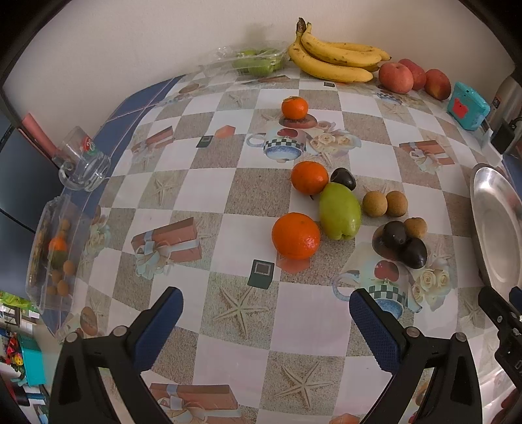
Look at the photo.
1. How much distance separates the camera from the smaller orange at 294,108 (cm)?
23.0cm
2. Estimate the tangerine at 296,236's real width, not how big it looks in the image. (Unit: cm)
4.0cm
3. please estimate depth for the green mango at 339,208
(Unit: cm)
15.5cm
